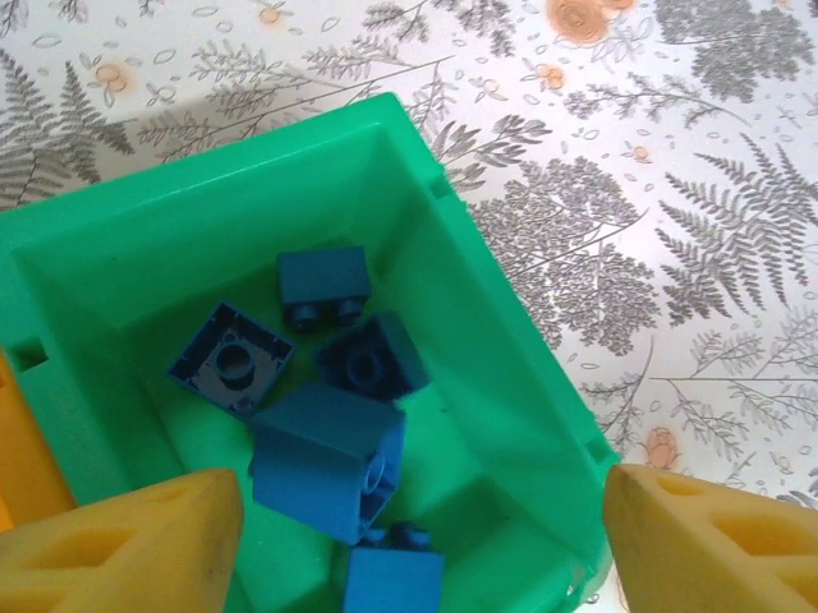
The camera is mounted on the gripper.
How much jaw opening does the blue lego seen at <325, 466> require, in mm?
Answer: 47 millimeters
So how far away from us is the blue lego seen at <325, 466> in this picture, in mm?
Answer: 144 millimeters
